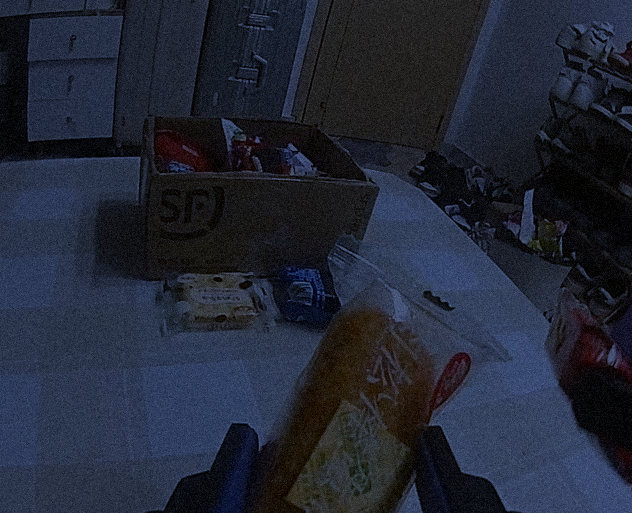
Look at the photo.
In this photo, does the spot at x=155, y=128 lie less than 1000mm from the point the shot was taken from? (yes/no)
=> yes
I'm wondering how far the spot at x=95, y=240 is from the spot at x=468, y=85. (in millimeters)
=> Roughly 3540mm in a straight line.
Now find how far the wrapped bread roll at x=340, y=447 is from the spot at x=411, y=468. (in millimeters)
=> Estimated: 21mm.
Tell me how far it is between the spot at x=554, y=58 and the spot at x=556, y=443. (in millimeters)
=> I'd say 2979mm.
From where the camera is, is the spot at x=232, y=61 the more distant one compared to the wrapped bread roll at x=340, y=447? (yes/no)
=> yes
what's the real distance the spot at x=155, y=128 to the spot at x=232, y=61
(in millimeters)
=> They're about 1700mm apart.
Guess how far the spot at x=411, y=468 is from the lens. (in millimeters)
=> Around 105mm.
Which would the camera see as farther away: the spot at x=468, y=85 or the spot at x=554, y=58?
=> Looks like the spot at x=468, y=85.
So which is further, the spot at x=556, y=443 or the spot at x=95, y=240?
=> The spot at x=95, y=240 is further away.
